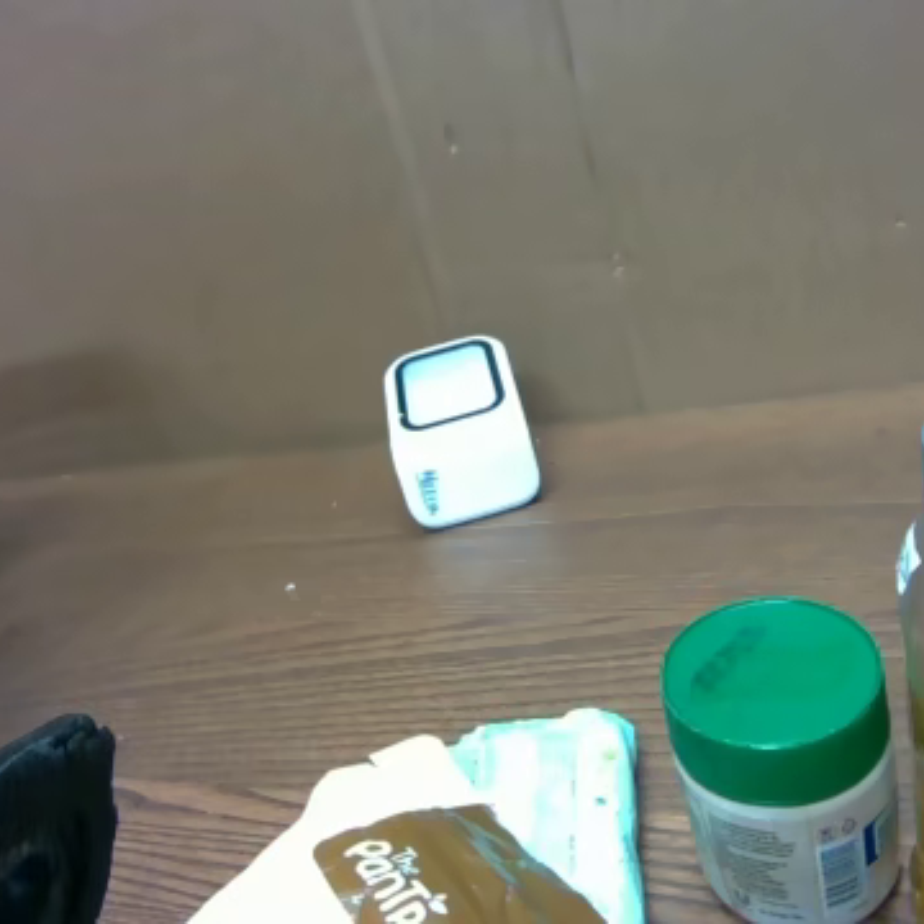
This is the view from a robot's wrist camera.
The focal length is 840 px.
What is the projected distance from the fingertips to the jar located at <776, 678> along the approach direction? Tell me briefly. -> Roughly 0.12 m ahead of the tips.
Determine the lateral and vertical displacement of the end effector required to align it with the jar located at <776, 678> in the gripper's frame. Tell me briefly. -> Move the gripper 0.06 m right and 0.09 m down.
